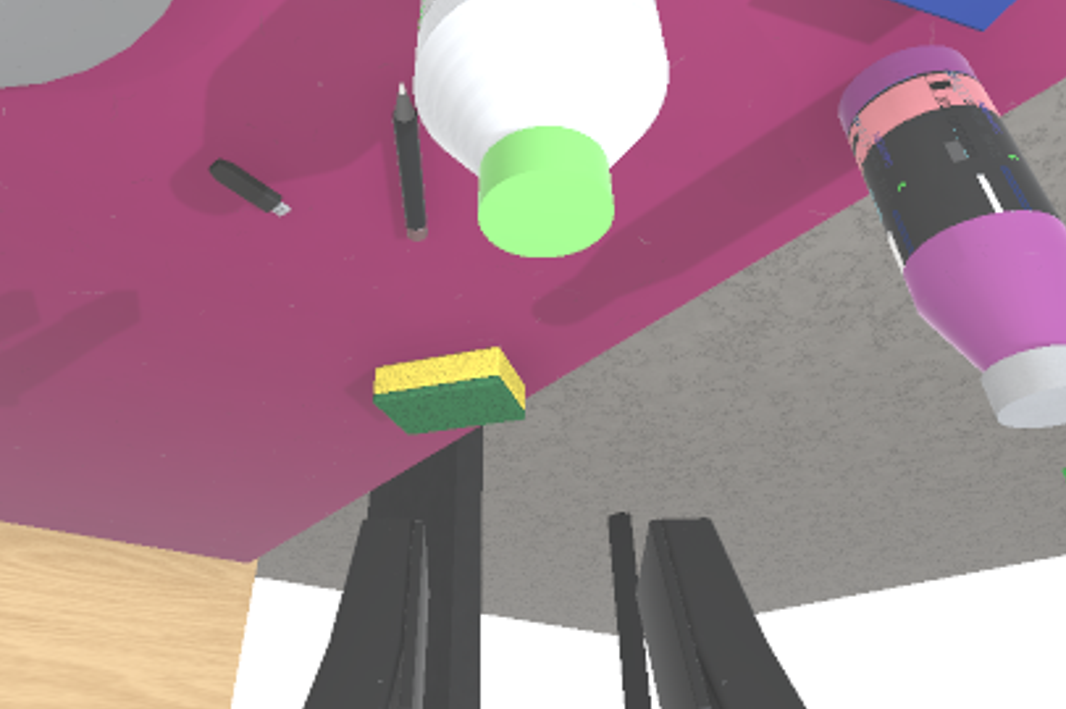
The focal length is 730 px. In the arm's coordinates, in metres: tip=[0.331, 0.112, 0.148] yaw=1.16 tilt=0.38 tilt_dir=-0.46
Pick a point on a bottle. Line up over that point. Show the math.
Bottle: at (536, 22)
Spot straight below the gripper: (524, 227)
Error right in the picture ≈ 0.002 m
Error up in the picture ≈ 0.030 m
Picture right, in the arm's axes = (cos(yaw), sin(yaw)) = (cos(1.16), sin(1.16)) = (0.399, 0.917)
Picture up, in the arm's axes = (-sin(yaw), cos(yaw)) = (-0.917, 0.399)
Move = error right × picture right + error up × picture up = 0.002 × (0.399, 0.917) + 0.030 × (-0.917, 0.399) = (-0.027, 0.014) m
Goal = tip + move = (0.331, 0.112) + (-0.027, 0.014) = (0.304, 0.126) m
Distance to move = √((-0.027)² + 0.014²) = 0.030 m
Lined up before moving (within 0.02 m)? 0.030 ≥ 0.02, so no
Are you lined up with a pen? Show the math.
Pen: at (410, 166)
Spot straight below the gripper: (524, 227)
Error right in the picture ≈ -0.042 m
Error up in the picture ≈ -0.109 m (as if seen from straight overhead; perspective puts the point's pixel above the landing spot)
Picture right, in the arm's axes = (cos(yaw), sin(yaw)) = (cos(1.16), sin(1.16)) = (0.399, 0.917)
Picture up, in the arm's axes = (-sin(yaw), cos(yaw)) = (-0.917, 0.399)
Move = error right × picture right + error up × picture up = -0.042 × (0.399, 0.917) + (-0.109) × (-0.917, 0.399) = (0.083, -0.082) m
Goal = tip + move = (0.331, 0.112) + (0.083, -0.082) = (0.414, 0.030) m
Distance to move = √(0.083² + (-0.082)²) = 0.117 m
Lined up (within 0.02 m)? 0.117 ≥ 0.02, so no
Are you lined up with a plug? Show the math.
Plug: at (248, 187)
Spot straight below the gripper: (524, 227)
Error right in the picture ≈ -0.121 m
Error up in the picture ≈ -0.128 m (as if seen from straight overhead; perspective puts the point's pixel above the landing spot)
Picture right, in the arm's axes = (cos(yaw), sin(yaw)) = (cos(1.16), sin(1.16)) = (0.399, 0.917)
Picture up, in the arm's axes = (-sin(yaw), cos(yaw)) = (-0.917, 0.399)
Move = error right × picture right + error up × picture up = -0.121 × (0.399, 0.917) + (-0.128) × (-0.917, 0.399) = (0.069, -0.162) m
Goal = tip + move = (0.331, 0.112) + (0.069, -0.162) = (0.400, -0.050) m
Distance to move = √(0.069² + (-0.162)²) = 0.176 m
Lined up (within 0.02 m)? 0.176 ≥ 0.02, so no
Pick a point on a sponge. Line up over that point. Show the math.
Sponge: at (450, 392)
Spot straight below the gripper: (524, 227)
Error right in the picture ≈ -0.028 m
Error up in the picture ≈ -0.298 m
Picture right, in the arm's axes = (cos(yaw), sin(yaw)) = (cos(1.16), sin(1.16)) = (0.399, 0.917)
Picture up, in the arm's axes = (-sin(yaw), cos(yaw)) = (-0.917, 0.399)
Move = error right × picture right + error up × picture up = -0.028 × (0.399, 0.917) + (-0.298) × (-0.917, 0.399) = (0.262, -0.145) m
Goal = tip + move = (0.331, 0.112) + (0.262, -0.145) = (0.593, -0.033) m
Distance to move = √(0.262² + (-0.145)²) = 0.299 m
Lined up before moving (within 0.02 m)? 0.299 ≥ 0.02, so no
